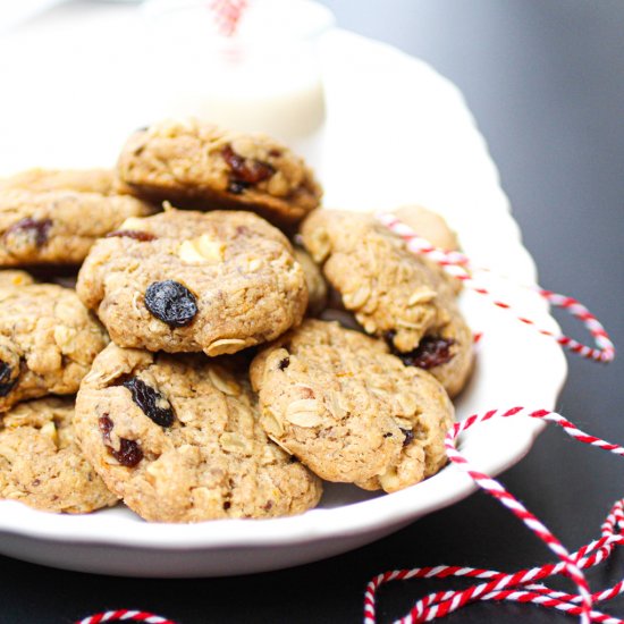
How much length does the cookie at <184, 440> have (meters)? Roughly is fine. around 0.06m
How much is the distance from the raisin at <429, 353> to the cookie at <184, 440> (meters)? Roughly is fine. around 0.08m
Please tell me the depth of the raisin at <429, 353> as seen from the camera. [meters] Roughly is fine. around 0.36m
